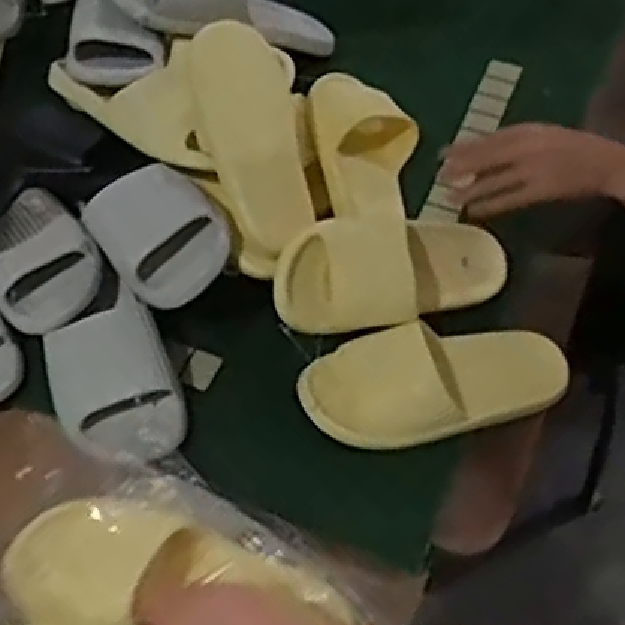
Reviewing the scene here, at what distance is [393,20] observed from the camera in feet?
4.236

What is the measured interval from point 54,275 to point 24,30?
40.2 centimetres

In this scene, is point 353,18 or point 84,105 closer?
point 84,105

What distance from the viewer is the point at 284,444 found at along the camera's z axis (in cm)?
83.8

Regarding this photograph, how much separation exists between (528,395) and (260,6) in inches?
23.43

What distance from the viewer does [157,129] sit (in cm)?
91.7

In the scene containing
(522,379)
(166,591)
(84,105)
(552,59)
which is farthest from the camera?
(552,59)

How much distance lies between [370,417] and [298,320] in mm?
112

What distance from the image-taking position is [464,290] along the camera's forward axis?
905 millimetres

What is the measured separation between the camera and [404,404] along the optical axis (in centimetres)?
83.7

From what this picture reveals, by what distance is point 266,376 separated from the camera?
2.826 feet

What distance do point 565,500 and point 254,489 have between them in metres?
0.906

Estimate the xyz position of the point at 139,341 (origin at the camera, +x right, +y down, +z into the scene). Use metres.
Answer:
(-0.161, 0.027, 0.839)

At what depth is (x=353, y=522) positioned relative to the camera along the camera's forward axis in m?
0.819

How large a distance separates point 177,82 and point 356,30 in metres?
0.496

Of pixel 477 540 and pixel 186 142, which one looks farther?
pixel 186 142

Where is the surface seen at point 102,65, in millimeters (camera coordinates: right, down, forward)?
(-230, -271, 974)

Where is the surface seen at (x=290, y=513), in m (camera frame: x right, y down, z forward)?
(-0.020, 0.183, 0.825)

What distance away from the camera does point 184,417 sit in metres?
0.827

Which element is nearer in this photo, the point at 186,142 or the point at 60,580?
the point at 60,580

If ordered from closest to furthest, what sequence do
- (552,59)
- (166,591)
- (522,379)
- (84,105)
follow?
(166,591)
(522,379)
(84,105)
(552,59)

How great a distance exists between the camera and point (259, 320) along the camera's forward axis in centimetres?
89.6

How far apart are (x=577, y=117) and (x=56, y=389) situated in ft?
2.433
